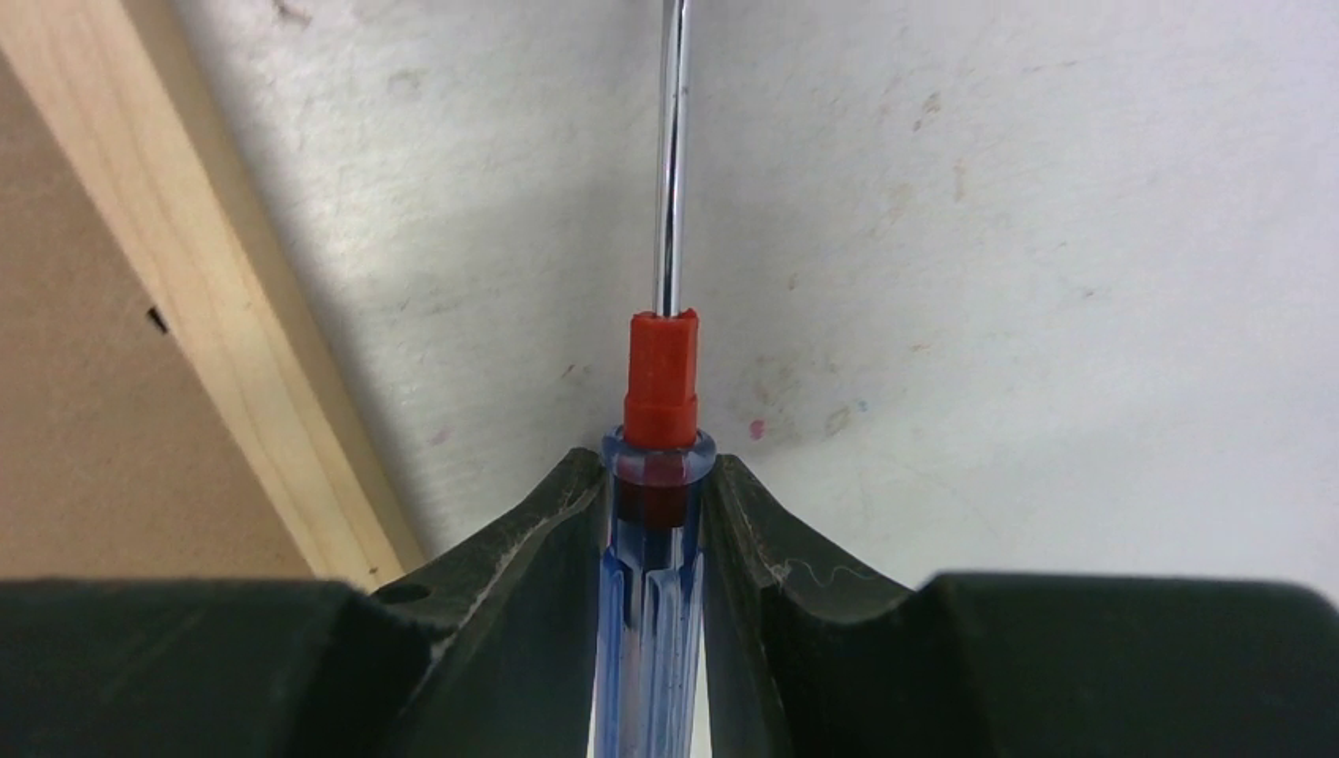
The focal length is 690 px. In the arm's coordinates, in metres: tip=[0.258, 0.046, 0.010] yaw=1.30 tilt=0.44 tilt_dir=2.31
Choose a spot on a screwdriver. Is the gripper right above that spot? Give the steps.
Screwdriver: pixel (657, 450)
Going straight down, the gripper lands at: (650, 462)
Gap right in the picture ≈ -0.003 m
Gap up in the picture ≈ 0.016 m
Picture right, in the arm's axes = (cos(yaw), sin(yaw)) = (cos(1.30), sin(1.30)) = (0.267, 0.964)
Picture up, in the arm's axes = (-sin(yaw), cos(yaw)) = (-0.964, 0.267)
Move = gap right × picture right + gap up × picture up = -0.003 × (0.267, 0.964) + 0.016 × (-0.964, 0.267) = (-0.016, 0.001) m
New position = tip + move = (0.258, 0.046) + (-0.016, 0.001) = (0.242, 0.047) m
Distance to move = √((-0.016)² + 0.001²) = 0.016 m
Lined up (within 0.02 m)? 0.016 < 0.02, so yes
